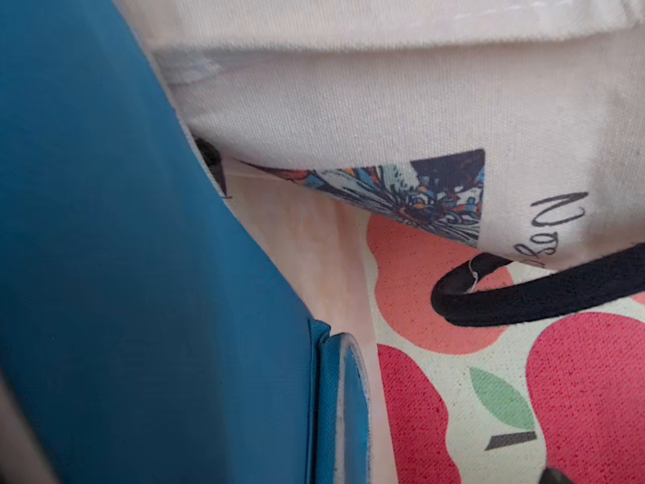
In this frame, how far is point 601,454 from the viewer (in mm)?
375

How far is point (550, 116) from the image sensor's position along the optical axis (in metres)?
0.132

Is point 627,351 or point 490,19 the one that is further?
point 627,351

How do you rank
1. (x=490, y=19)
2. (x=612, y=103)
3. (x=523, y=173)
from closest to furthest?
1. (x=490, y=19)
2. (x=612, y=103)
3. (x=523, y=173)

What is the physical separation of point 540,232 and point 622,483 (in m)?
0.342

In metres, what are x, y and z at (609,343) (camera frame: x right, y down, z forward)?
(0.261, 0.087, 0.376)

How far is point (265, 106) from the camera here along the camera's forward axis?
135 millimetres

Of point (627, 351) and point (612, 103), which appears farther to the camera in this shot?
point (627, 351)

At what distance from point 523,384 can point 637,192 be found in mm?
309

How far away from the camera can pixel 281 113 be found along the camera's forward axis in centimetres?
13.6

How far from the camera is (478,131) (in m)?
0.137

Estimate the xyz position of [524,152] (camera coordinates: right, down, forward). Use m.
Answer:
(0.068, -0.028, 0.142)

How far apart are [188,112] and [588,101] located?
0.125 meters

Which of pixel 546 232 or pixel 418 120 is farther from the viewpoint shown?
pixel 546 232

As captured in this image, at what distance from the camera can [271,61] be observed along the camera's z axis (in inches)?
4.83

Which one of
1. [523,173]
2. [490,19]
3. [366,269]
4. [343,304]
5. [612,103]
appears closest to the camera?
[490,19]

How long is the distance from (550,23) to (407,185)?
2.54 inches

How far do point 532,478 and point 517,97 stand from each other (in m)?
0.395

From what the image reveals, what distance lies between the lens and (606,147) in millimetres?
136

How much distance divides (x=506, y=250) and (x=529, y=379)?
0.278 metres

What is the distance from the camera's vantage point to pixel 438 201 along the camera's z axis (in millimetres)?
161

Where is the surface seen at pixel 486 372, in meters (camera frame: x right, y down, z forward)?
(0.162, 0.120, 0.411)

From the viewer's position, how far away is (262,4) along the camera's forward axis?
10.9cm
